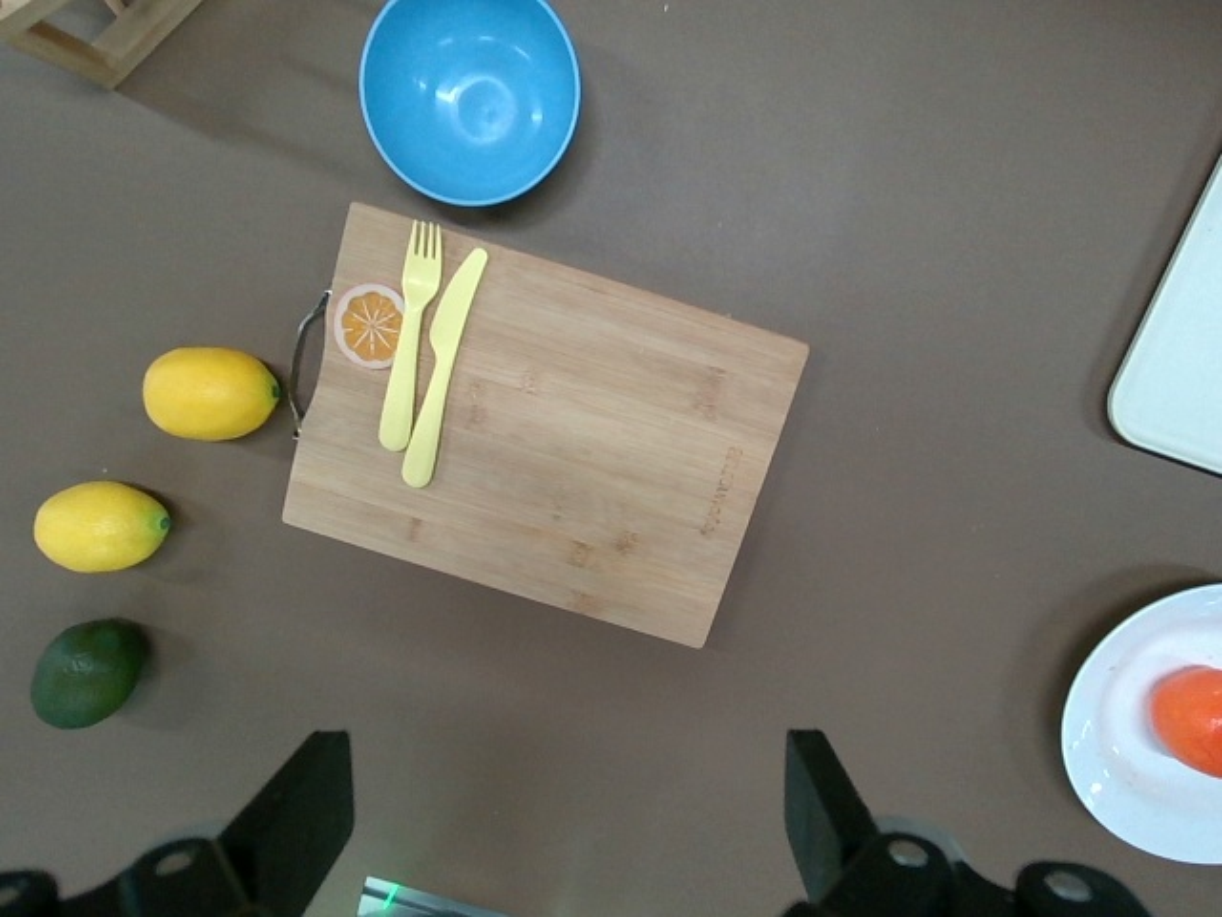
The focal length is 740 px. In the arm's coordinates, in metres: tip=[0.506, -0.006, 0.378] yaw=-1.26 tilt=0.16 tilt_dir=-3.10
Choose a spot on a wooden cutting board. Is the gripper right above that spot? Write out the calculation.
Wooden cutting board: at (617, 411)
Where the gripper would land: (623, 430)
Offset right in the image ~ -0.004 m
Offset up in the image ~ 0.013 m
Image right, in the arm's axes = (cos(yaw), sin(yaw)) = (cos(-1.26), sin(-1.26)) = (0.306, -0.952)
Image up, in the arm's axes = (-sin(yaw), cos(yaw)) = (0.952, 0.306)
Move = offset right * image right + offset up * image up = -0.004 * (0.306, -0.952) + 0.013 * (0.952, 0.306) = (0.011, 0.008) m
Goal = tip + move = (0.506, -0.006) + (0.011, 0.008) = (0.517, 0.002) m
Length of the move = sqrt(0.011**2 + 0.008**2) = 0.014 m
Lined up (within 0.02 m)? 0.014 < 0.02, so yes
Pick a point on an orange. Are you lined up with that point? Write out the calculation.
Orange: at (367, 323)
Where the gripper would land: (623, 430)
Offset right in the image ~ -0.176 m
Offset up in the image ~ 0.077 m
Image right, in the arm's axes = (cos(yaw), sin(yaw)) = (cos(-1.26), sin(-1.26)) = (0.306, -0.952)
Image up, in the arm's axes = (-sin(yaw), cos(yaw)) = (0.952, 0.306)
Move = offset right * image right + offset up * image up = -0.176 * (0.306, -0.952) + 0.077 * (0.952, 0.306) = (0.019, 0.191) m
Goal = tip + move = (0.506, -0.006) + (0.019, 0.191) = (0.525, 0.185) m
Length of the move = sqrt(0.019**2 + 0.191**2) = 0.192 m
Lined up (within 0.02 m)? 0.192 >= 0.02, so no
